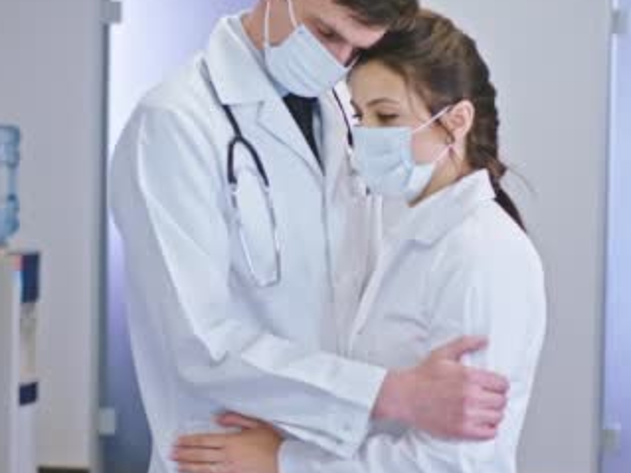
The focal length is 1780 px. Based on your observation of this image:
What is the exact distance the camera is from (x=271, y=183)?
217cm

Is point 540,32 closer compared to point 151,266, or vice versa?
point 151,266

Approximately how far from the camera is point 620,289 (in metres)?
6.14

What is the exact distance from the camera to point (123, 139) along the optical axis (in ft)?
6.90

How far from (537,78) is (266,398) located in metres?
4.14

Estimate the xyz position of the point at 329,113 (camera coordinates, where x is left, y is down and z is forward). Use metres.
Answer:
(-0.02, -0.16, 2.35)

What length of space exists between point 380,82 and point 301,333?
327 mm

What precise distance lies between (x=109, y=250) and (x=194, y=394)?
4.07 meters

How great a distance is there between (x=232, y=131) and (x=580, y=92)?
4014 mm

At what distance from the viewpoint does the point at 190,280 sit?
2.04m

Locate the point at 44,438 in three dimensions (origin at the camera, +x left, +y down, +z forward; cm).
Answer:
(93, 70, 615)

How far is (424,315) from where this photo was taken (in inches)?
82.9

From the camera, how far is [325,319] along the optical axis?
2.22 m

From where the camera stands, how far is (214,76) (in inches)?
85.3

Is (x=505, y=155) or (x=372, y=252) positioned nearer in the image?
(x=372, y=252)

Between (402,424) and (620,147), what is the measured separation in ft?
13.5

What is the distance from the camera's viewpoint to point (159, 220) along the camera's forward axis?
2.04 m

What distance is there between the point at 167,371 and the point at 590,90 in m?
4.12

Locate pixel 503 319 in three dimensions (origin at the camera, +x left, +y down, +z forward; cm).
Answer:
(-21, 9, 204)

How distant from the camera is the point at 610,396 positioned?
6169 millimetres
